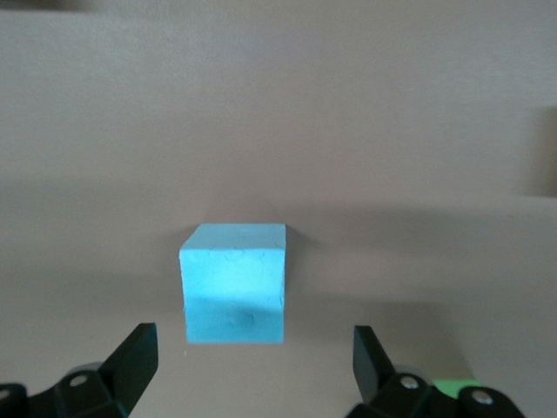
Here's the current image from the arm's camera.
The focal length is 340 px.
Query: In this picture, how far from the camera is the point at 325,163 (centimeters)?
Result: about 23.6 cm
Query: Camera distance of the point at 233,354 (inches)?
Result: about 10.6 in
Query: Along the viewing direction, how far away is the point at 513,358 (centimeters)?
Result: about 26.9 cm
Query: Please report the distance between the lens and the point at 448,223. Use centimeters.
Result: about 24.5 cm
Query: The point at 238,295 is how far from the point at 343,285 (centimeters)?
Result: about 10.2 cm
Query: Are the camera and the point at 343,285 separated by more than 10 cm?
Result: yep
